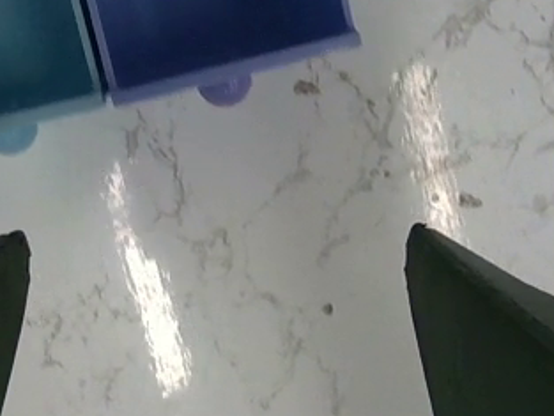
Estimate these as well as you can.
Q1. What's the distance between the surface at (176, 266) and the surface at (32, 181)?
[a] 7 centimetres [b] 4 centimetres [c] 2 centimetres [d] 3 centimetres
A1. [a] 7 centimetres

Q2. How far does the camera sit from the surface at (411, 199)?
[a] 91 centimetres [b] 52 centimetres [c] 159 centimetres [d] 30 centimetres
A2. [d] 30 centimetres

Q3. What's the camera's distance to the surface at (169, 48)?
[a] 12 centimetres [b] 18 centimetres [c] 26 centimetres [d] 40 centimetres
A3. [c] 26 centimetres

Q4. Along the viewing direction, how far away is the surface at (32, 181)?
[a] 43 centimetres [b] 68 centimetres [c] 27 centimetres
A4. [c] 27 centimetres

